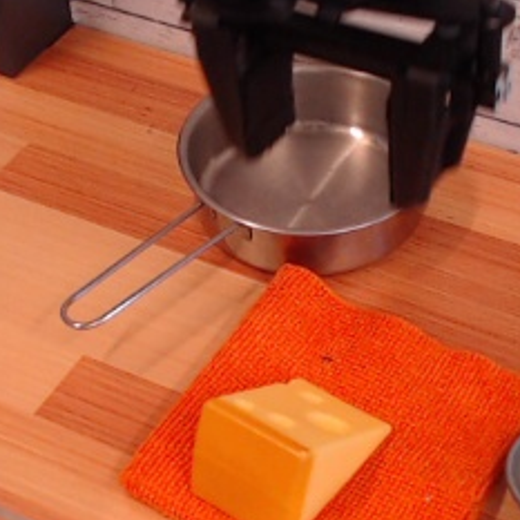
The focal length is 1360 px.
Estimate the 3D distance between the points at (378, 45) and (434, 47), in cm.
1.9
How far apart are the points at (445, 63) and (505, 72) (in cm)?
1.7
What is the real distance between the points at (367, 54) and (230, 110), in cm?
5.0
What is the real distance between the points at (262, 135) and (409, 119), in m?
0.07
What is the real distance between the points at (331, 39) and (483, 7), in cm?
4.6
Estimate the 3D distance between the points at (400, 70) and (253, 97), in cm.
5.9
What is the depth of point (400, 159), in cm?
37.2
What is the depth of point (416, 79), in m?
0.35
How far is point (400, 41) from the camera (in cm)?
36.6
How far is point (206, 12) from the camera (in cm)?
37.8
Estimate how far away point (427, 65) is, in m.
0.35
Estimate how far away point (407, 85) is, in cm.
35.2
